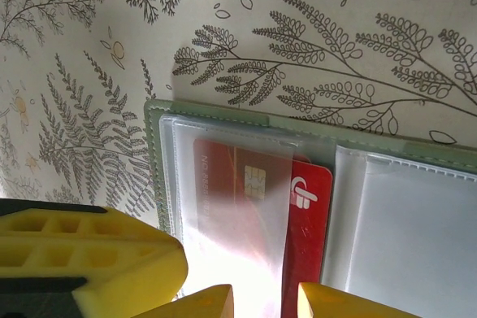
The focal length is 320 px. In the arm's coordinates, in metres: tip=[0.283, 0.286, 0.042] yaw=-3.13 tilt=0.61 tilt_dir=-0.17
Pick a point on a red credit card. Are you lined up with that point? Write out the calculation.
Red credit card: pixel (311, 181)
Going straight down, the gripper lands at: (300, 263)
Offset right in the picture ≈ 0.003 m
Offset up in the picture ≈ 0.031 m
Picture right, in the arm's axes = (cos(yaw), sin(yaw)) = (cos(-3.13), sin(-3.13)) = (-1.000, -0.012)
Picture up, in the arm's axes = (-sin(yaw), cos(yaw)) = (0.012, -1.000)
Move = offset right · picture right + offset up · picture up = 0.003 · (-1.000, -0.012) + 0.031 · (0.012, -1.000) = (-0.003, -0.031) m
Target = tip + move = (0.283, 0.286) + (-0.003, -0.031) = (0.280, 0.255) m
Length of the move = √((-0.003)² + (-0.031)²) = 0.031 m
Lined up (within 0.02 m)? 0.031 ≥ 0.02, so no
